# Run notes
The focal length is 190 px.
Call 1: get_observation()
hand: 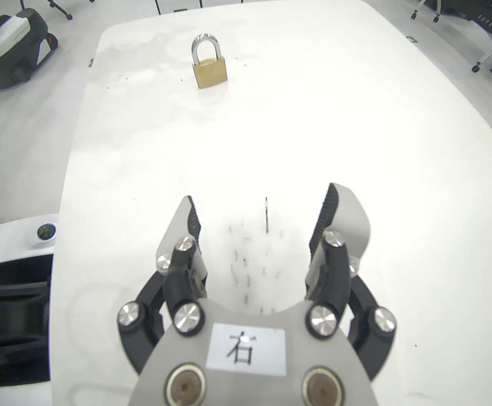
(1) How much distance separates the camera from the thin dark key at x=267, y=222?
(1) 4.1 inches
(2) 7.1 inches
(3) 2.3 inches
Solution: (2) 7.1 inches
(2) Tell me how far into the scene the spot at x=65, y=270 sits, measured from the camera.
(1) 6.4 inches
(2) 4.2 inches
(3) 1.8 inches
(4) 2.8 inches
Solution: (1) 6.4 inches
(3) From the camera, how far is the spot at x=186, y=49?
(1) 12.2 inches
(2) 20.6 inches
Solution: (1) 12.2 inches
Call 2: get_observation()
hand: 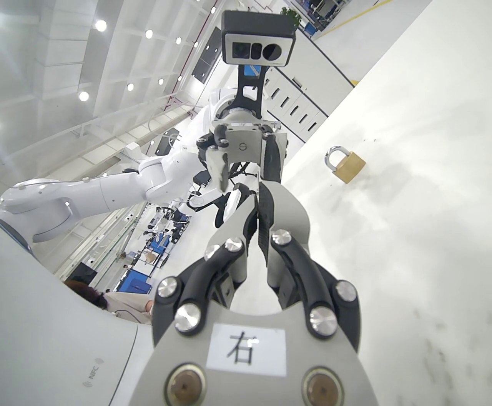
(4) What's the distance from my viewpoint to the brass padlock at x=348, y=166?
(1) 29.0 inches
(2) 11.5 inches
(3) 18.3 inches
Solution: (2) 11.5 inches
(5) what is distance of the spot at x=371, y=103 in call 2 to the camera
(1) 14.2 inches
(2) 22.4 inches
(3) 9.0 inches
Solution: (1) 14.2 inches
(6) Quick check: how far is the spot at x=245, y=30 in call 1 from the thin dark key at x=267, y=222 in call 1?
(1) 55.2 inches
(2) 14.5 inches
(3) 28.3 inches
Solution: (2) 14.5 inches
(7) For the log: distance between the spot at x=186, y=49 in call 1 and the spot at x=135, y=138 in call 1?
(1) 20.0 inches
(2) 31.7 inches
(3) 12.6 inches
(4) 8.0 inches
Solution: (4) 8.0 inches
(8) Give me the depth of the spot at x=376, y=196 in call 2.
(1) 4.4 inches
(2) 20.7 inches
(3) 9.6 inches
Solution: (3) 9.6 inches
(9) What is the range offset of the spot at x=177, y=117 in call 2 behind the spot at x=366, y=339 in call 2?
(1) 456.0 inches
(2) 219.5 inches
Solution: (2) 219.5 inches
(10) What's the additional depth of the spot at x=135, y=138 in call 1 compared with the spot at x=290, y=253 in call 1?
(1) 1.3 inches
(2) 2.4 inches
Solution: (2) 2.4 inches
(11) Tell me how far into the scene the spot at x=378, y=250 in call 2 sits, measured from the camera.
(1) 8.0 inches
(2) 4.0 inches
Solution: (1) 8.0 inches
